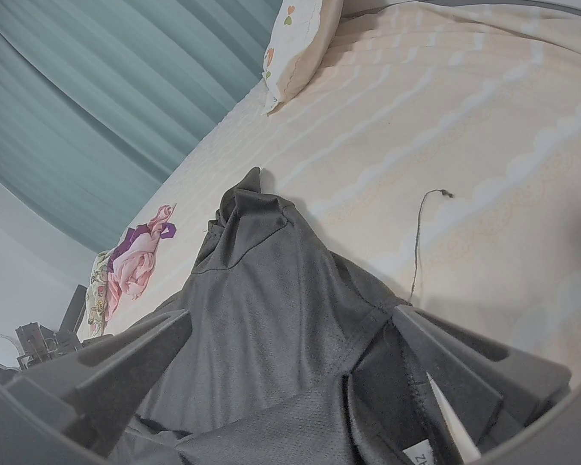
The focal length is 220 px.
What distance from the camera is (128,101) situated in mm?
1141

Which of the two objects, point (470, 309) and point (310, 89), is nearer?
point (470, 309)

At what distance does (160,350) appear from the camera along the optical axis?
0.069 metres

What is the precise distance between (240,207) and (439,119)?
22.0 cm

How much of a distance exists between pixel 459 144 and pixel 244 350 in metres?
0.226

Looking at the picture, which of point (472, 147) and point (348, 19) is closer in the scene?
point (472, 147)

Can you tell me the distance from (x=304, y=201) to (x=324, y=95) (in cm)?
22.8

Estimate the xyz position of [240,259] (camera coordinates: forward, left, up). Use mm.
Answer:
(225, 51, -29)

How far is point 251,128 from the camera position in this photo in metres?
0.500

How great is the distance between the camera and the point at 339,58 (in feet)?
1.240

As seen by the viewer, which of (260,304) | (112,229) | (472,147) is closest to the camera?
(472,147)

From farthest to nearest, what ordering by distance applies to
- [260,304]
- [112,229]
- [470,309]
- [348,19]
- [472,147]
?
1. [112,229]
2. [348,19]
3. [260,304]
4. [472,147]
5. [470,309]

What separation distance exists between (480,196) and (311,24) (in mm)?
431

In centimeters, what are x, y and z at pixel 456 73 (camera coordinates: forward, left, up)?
(15.7, -17.2, 15.5)

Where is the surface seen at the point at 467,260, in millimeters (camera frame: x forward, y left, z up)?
(102, -95, -18)

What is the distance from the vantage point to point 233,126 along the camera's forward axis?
681 mm

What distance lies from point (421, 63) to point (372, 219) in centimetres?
22.2

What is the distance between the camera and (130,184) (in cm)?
158.2

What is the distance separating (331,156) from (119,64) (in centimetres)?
167.1

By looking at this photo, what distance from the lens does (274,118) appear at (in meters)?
0.423

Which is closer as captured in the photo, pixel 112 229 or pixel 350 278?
pixel 350 278

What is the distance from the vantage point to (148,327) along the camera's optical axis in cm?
7.1

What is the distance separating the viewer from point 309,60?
0.374m
